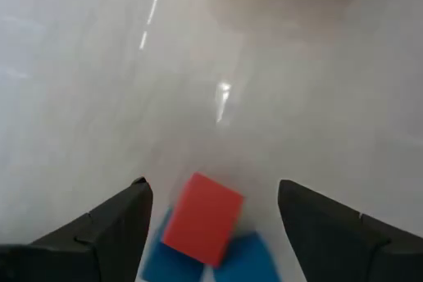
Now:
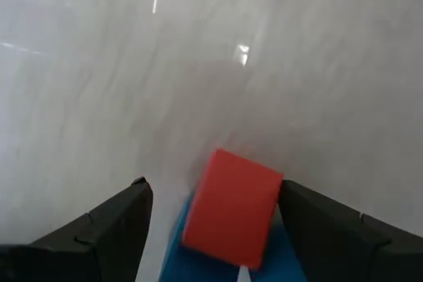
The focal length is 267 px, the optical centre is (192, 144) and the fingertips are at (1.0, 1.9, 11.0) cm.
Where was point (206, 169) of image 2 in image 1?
[185, 189]
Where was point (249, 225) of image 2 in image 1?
[214, 232]
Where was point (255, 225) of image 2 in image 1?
[221, 233]
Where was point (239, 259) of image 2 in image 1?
[206, 259]
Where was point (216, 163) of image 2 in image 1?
[195, 183]
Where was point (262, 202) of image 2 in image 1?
[229, 217]
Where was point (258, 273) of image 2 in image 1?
[218, 272]
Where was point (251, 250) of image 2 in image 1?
[215, 253]
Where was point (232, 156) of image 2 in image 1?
[207, 179]
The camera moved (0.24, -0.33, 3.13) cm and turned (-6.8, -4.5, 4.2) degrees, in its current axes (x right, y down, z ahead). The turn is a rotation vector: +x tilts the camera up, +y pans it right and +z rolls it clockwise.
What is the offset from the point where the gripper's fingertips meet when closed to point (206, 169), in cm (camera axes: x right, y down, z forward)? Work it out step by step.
Match in image 1: (185, 189)
Lens distortion: small, but the point shifts too little to triangulate reliably
Estimated depth ≈ 9.9 cm
Right of the camera = (x - centre x) × depth / focal length = (206 - 192) × 9.9 / 267 = 0.5 cm
Down from the camera = (y - centre y) × depth / focal length = (169 - 144) × 9.9 / 267 = 0.9 cm
From the fingertips = (right, down, depth) - fingertips = (0.5, 0.9, 9.9) - (1.0, 1.9, 11.0) = (-0.5, -1.0, -1.1) cm
Between the fingers? maybe
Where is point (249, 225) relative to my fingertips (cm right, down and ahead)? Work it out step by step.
Match in image 1: (214, 232)
Lens distortion: small
Without the rotation = (214, 232) rotated by (6.8, 4.5, -4.2) degrees = (239, 196)
Disparity in y = 196 - 225 = -29 px
Pixels from centre = 196 - 144 = 52 px
Depth = (focal length × move down - pixels from centre × move ahead) / disparity = (267 × (-0.33) - 52 × 3.13) / (-29) = (-88.11 - 162.76) / (-29) = -250.87 / (-29) = 8.7 cm
Right of the camera = (x - centre x) × depth / focal length = (249 - 192) × 8.7 / 267 = 1.9 cm
Down from the camera = (y - centre y) × depth / focal length = (225 - 144) × 8.7 / 267 = 2.6 cm
From the fingertips = (right, down, depth) - fingertips = (1.9, 2.6, 8.7) - (1.0, 1.9, 11.0) = (0.9, 0.7, -2.3) cm
Between the fingers? yes
